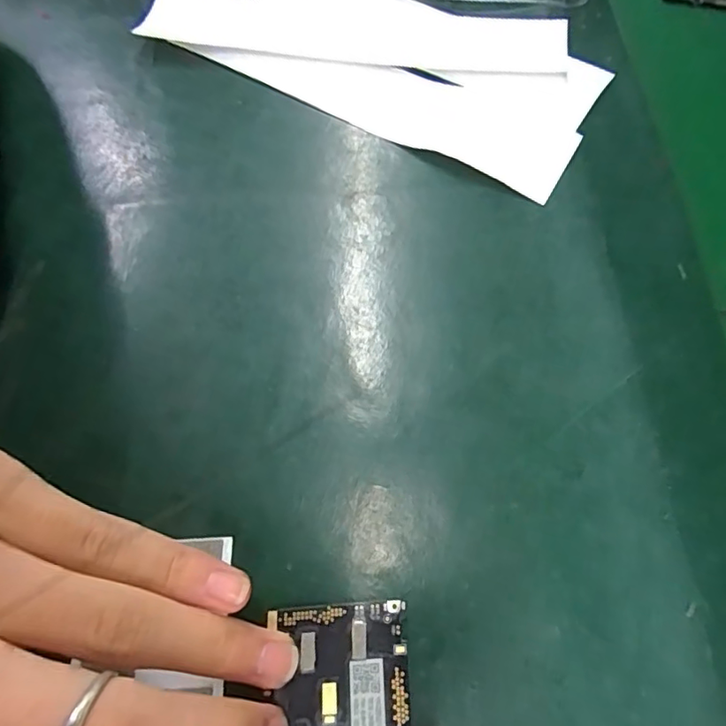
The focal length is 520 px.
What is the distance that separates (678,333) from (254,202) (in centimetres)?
18.8

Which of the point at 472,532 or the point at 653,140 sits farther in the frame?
the point at 653,140

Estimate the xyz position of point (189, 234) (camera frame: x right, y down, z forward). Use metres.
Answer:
(-0.073, -0.054, 0.237)

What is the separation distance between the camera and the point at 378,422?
0.193 m

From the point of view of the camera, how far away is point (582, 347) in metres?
0.198

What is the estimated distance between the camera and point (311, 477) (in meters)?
0.184

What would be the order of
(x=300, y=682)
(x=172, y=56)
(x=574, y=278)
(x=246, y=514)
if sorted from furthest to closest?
(x=172, y=56) → (x=574, y=278) → (x=246, y=514) → (x=300, y=682)

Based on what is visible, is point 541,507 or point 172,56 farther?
point 172,56

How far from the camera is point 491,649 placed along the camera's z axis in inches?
6.15

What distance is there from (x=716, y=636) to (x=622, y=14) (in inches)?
12.02

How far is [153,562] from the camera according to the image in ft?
0.483

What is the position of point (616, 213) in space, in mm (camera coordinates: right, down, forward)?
(111, -65, 220)

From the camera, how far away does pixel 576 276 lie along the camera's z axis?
0.211m

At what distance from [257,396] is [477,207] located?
0.125 meters

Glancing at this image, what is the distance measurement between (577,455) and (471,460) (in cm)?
3.9

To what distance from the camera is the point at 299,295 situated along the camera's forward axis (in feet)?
0.715

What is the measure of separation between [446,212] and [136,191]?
14.0cm

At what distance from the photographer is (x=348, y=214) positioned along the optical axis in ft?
0.768

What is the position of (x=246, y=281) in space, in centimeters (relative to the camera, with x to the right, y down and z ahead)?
(-4.7, -3.3, 22.3)

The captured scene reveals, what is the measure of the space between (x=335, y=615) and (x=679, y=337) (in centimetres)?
16.5

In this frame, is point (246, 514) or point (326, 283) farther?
point (326, 283)

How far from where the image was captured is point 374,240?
0.228 m

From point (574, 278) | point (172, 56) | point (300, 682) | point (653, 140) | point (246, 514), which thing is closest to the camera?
point (300, 682)
